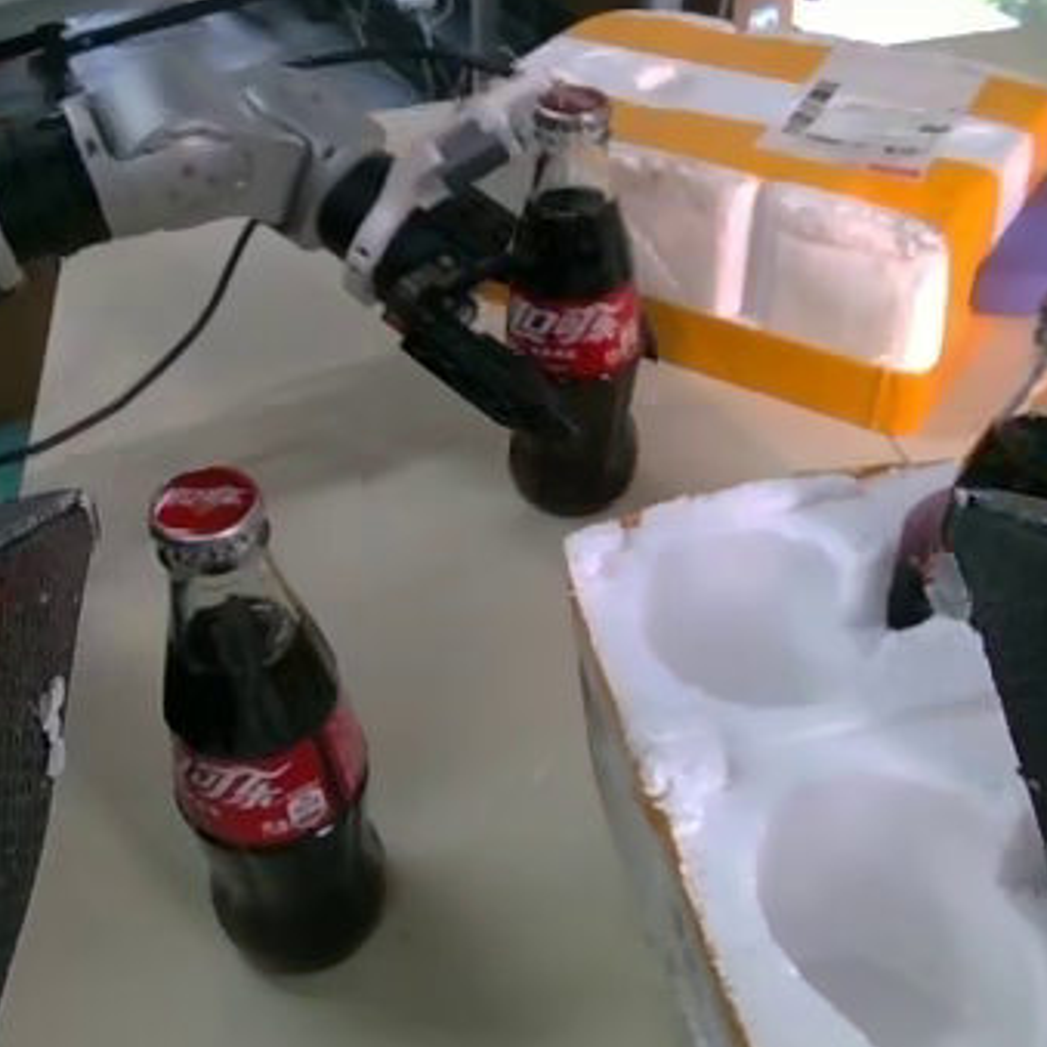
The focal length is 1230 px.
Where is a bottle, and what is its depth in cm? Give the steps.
Position in the image: (260, 724)
Opposite edges: (175, 734), (345, 706)
Apparent size = sqrt((345 - 175)^2 + (734 - 706)^2) = 172 px
True size: about 4.5 cm
Distance = focal length * true size / apparent size = 1230 * 4.5 / 172 = 32.2 cm
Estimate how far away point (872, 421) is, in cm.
52.2
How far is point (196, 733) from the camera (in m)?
0.313
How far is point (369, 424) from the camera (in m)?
0.556
